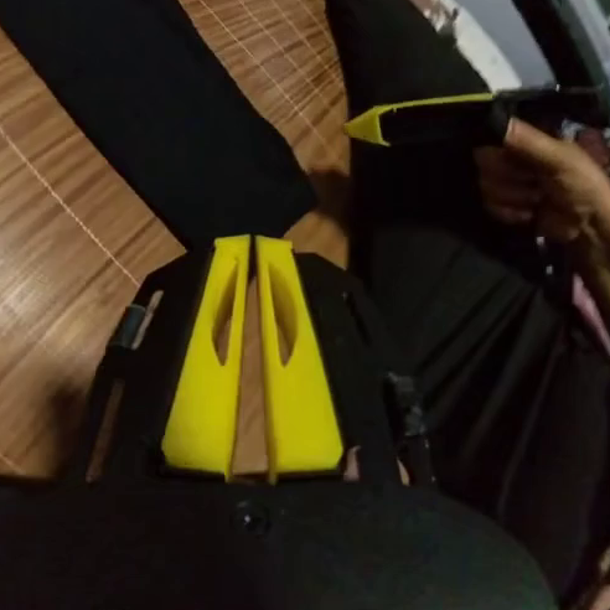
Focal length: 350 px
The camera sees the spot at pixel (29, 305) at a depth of 197 millimetres.
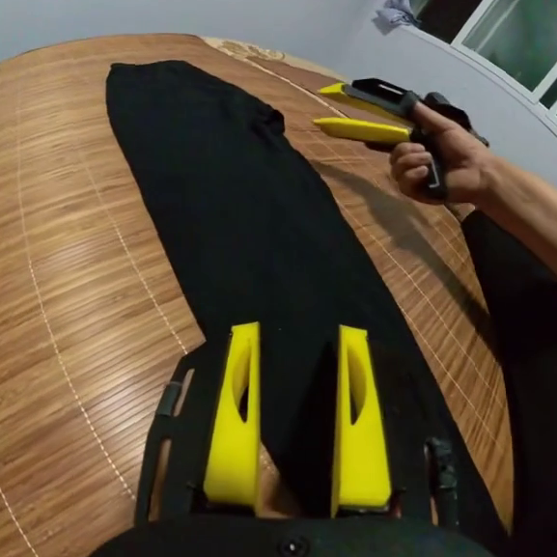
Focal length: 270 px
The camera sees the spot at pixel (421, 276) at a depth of 378 millimetres.
